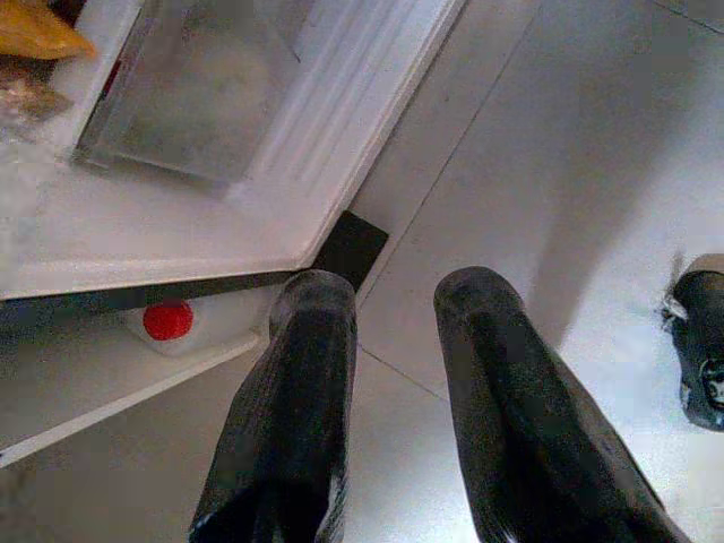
**Kindly provide the distance between pixel x=332, y=41 and pixel x=173, y=128.
[A] 24 cm
[B] 11 cm
[C] 52 cm**
A

**Looking at this photo, would you say pixel x=257, y=85 is nearer to the camera than pixel x=58, y=105?
[A] Yes
[B] No**
B

**Which is at a greater distance from the camera, pixel x=173, y=128 or pixel x=311, y=205?
[A] pixel x=173, y=128
[B] pixel x=311, y=205**
B

**Estimate the camera's range to pixel x=332, y=41.
[A] 29 cm
[B] 56 cm
[C] 111 cm
[D] 15 cm**
B

